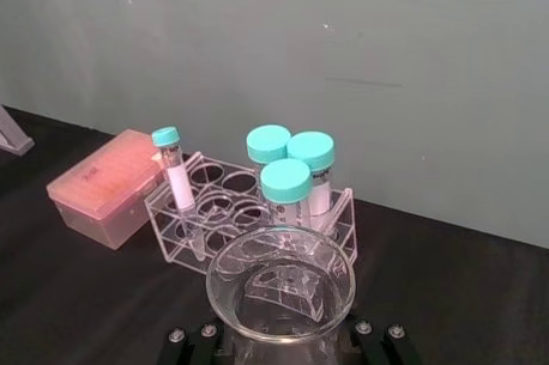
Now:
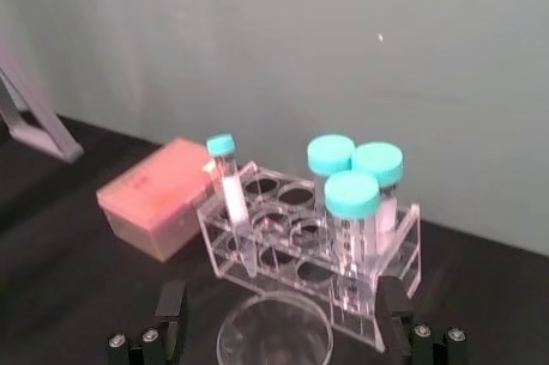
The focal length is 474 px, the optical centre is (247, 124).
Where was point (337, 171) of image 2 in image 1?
[274, 159]
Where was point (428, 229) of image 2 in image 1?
[365, 209]
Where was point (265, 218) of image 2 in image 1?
[212, 204]
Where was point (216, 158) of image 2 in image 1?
[161, 149]
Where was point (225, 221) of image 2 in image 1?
[173, 209]
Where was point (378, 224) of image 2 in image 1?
[311, 207]
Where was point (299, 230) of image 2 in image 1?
[242, 214]
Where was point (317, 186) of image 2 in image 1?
[256, 173]
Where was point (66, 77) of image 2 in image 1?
[16, 68]
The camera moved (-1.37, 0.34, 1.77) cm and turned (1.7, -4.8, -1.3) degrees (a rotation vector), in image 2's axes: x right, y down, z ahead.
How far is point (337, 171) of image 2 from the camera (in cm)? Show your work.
Match in image 1: (274, 159)
Lens distortion: small
Corrected for the turn = (274, 159) rotated by (-1.7, 4.8, 1.3) degrees = (313, 175)
Parallax in x = 313 - 337 = -24 px
Pixels from centre = 313 - 247 = 66 px
Depth = (focal length * move right - pixels from centre * move ahead) / parallax = (474 * (-1.37) - 66 * 1.77) / (-24) = (-649.38 - 116.82) / (-24) = -766.2 / (-24) = 31.9 cm
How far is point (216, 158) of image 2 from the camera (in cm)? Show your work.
Match in image 1: (161, 149)
Lens distortion: small
Corrected for the turn = (161, 149) rotated by (-1.7, 4.8, 1.3) degrees = (201, 161)
Parallax in x = 201 - 216 = -15 px
Pixels from centre = 201 - 247 = -46 px
Depth = (focal length * move right - pixels from centre * move ahead) / parallax = (474 * (-1.37) - (-46) * 1.77) / (-15) = (-649.38 - (-81.42)) / (-15) = -567.96 / (-15) = 37.9 cm
